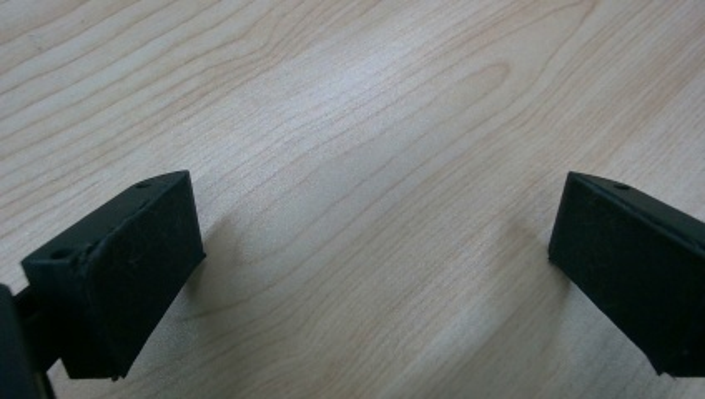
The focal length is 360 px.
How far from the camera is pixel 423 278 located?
0.094 m

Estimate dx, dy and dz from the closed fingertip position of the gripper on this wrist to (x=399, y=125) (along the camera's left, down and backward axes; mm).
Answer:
(-10, -18, -3)

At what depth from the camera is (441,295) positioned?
9.3 cm

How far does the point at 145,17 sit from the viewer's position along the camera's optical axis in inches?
4.90

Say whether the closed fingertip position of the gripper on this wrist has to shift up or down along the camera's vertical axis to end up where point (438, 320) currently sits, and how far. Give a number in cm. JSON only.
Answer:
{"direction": "down", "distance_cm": 3.5}

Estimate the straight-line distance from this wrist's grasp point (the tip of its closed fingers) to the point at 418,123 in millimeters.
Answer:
24

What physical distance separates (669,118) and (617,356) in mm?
77

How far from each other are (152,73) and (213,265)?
0.068 metres

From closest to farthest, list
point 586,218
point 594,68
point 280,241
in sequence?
point 586,218, point 280,241, point 594,68

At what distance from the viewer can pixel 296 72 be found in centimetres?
11.7

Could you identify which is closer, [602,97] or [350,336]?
[350,336]

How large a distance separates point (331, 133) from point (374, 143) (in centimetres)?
1.3

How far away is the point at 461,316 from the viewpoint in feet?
0.299

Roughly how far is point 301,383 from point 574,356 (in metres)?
0.067

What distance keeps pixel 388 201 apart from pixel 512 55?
6.9 centimetres

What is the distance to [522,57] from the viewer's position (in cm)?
12.1

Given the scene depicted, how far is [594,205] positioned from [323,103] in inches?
3.04

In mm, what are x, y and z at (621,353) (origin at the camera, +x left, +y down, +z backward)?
(-66, 38, -88)

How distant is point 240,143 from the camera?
0.353 ft

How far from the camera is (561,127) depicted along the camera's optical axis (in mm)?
111

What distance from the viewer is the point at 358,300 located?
0.092 meters

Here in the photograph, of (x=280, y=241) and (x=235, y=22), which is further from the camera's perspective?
(x=235, y=22)

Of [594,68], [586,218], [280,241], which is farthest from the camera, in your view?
[594,68]

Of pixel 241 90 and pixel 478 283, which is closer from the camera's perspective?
pixel 478 283

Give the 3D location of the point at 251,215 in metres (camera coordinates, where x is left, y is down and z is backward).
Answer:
(0.028, 0.004, -0.100)

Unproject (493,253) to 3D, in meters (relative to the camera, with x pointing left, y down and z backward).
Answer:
(-0.038, 0.014, -0.097)

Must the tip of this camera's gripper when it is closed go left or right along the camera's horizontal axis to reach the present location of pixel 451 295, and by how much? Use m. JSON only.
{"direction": "right", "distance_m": 0.021}
